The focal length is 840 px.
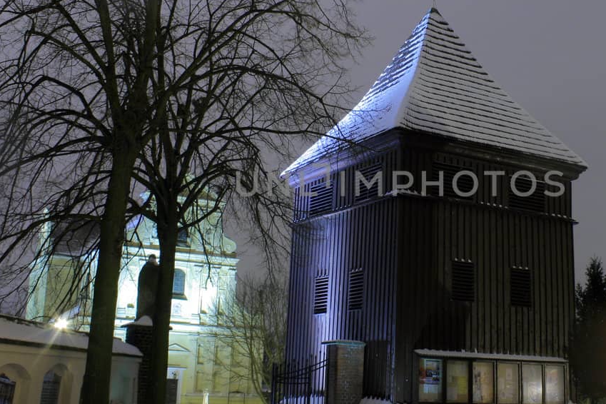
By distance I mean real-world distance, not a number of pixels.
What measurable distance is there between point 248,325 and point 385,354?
24.4 metres

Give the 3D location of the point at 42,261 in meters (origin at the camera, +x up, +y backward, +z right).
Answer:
(-1.26, -18.65, -5.50)

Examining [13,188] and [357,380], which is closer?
[13,188]

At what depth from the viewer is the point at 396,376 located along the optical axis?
74.0 feet

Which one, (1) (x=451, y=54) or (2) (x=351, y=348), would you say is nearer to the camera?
(2) (x=351, y=348)

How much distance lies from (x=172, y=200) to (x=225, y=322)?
36.7 m

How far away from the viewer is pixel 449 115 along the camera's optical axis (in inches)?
985

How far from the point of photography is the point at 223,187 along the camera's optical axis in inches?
719

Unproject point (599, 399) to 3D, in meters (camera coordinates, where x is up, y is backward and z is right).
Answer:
(-7.15, -29.54, 10.69)

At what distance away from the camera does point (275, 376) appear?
2278 centimetres

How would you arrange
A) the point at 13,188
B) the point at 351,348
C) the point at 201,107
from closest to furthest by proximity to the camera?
the point at 13,188
the point at 201,107
the point at 351,348

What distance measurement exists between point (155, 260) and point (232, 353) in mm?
30219

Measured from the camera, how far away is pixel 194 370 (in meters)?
54.0

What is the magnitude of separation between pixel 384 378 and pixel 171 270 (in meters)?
7.49

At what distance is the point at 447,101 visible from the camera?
84.1 ft

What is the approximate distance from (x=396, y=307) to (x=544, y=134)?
844 cm

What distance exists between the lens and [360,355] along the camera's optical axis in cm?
2313

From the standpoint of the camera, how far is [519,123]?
26558mm

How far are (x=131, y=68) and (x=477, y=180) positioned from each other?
11783mm

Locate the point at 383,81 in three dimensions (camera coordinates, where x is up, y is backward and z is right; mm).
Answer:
(4013, -27779, 2692)

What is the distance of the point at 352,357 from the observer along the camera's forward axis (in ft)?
75.4

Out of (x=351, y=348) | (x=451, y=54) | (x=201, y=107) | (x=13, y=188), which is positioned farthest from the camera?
(x=451, y=54)

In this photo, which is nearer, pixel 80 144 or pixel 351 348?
pixel 80 144
